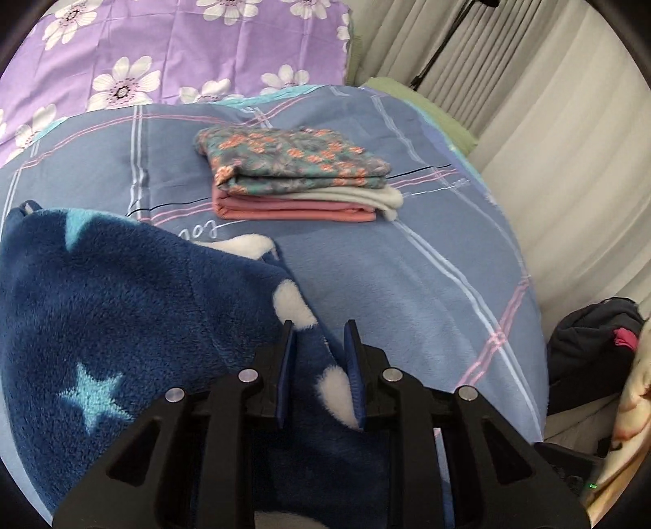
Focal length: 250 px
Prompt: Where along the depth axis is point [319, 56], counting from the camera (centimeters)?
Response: 73.7 centimeters

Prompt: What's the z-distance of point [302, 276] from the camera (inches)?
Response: 8.9 inches

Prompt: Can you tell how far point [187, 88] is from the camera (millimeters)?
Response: 532 millimeters

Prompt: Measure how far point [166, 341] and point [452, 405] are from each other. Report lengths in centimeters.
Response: 11.6 centimeters

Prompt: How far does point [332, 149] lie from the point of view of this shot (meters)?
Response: 0.280 meters

